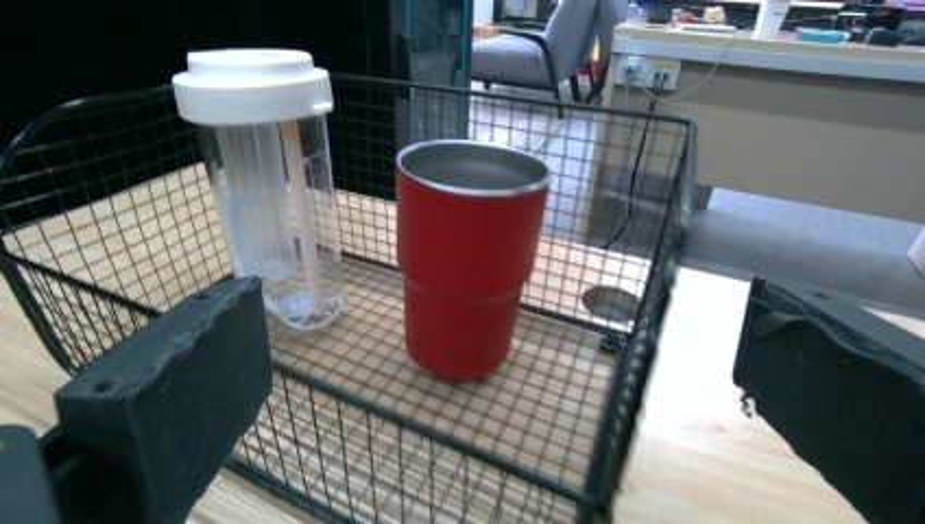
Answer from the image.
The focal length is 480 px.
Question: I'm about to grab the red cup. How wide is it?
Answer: 7.5 centimeters.

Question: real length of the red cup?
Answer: 14.6 centimeters.

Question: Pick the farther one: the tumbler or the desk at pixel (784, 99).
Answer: The desk.

